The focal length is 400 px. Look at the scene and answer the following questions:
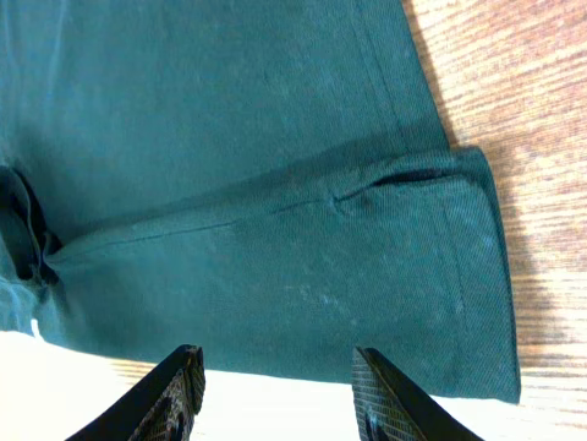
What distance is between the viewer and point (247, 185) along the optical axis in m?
0.20

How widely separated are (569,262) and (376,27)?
0.11 meters

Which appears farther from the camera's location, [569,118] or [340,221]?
[340,221]

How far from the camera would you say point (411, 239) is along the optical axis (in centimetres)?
15.8

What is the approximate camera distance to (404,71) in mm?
148

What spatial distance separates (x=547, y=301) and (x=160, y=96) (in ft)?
0.70

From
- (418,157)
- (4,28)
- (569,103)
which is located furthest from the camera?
(4,28)

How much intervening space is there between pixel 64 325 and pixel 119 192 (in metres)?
0.18

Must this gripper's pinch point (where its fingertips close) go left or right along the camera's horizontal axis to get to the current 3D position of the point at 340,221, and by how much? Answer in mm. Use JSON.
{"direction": "right", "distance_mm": 25}

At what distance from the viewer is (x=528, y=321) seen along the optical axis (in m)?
0.14

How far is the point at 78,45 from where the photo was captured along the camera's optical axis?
0.875 feet

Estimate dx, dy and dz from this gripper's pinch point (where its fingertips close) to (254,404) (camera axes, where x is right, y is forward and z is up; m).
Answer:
(-0.019, 0.143, -0.076)

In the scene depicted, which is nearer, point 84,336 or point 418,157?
point 418,157

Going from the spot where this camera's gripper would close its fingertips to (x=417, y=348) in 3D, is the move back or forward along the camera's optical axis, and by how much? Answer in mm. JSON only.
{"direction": "forward", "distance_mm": 71}

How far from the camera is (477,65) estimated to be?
0.13 metres

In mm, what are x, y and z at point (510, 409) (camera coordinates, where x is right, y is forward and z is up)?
(82, 152, -72)

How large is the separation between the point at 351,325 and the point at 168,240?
0.13 m

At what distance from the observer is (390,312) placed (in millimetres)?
171

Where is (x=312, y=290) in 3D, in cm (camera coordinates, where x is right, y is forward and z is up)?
(0.9, 19.2, -3.4)

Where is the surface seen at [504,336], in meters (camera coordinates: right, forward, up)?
(0.076, 0.146, -0.042)

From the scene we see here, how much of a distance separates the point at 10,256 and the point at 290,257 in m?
0.29

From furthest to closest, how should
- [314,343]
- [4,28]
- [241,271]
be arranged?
[4,28] > [241,271] > [314,343]

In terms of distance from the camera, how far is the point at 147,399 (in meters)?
0.06

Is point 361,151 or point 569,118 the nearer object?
point 569,118

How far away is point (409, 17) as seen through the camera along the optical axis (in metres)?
0.14

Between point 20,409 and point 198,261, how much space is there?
0.51m

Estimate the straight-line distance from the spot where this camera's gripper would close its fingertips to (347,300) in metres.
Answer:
0.09
